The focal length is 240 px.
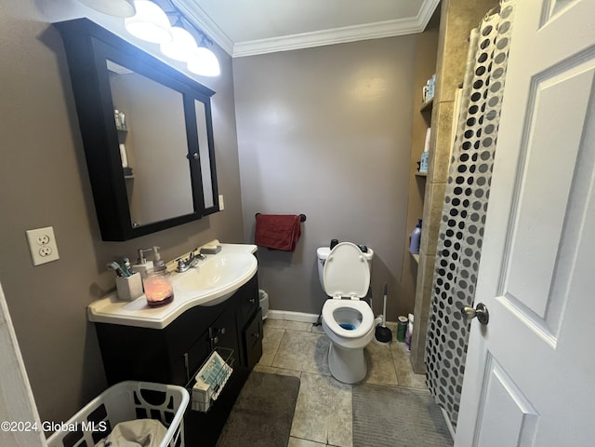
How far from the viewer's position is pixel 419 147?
186cm

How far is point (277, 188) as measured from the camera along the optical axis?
214cm

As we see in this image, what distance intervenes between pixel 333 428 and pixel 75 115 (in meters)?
1.93

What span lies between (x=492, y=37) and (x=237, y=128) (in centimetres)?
173

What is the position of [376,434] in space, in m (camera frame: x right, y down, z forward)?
(0.44, 1.17, 1.34)

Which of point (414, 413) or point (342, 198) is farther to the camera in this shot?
point (342, 198)

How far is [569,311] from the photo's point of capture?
501 mm

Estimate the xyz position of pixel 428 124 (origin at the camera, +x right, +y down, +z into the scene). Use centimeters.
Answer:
(98, -75, 182)

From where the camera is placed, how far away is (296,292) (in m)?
2.31

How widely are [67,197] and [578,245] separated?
147 centimetres

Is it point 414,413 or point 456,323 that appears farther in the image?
point 414,413

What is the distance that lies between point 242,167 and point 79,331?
1.58 meters

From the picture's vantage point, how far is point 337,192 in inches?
80.6

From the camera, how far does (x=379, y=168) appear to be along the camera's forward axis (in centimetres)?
195

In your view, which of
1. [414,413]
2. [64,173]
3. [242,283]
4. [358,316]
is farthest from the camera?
[358,316]

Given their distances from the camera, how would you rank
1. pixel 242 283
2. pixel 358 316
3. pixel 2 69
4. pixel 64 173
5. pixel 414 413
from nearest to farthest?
pixel 2 69, pixel 64 173, pixel 242 283, pixel 414 413, pixel 358 316

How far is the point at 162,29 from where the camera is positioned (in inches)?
42.4

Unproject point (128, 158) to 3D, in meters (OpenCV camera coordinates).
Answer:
(-0.76, -0.29, 1.08)

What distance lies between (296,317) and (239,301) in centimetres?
103

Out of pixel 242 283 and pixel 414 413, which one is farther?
pixel 414 413

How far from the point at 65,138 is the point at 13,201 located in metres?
0.28

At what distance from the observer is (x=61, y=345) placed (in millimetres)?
872

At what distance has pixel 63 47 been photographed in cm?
85
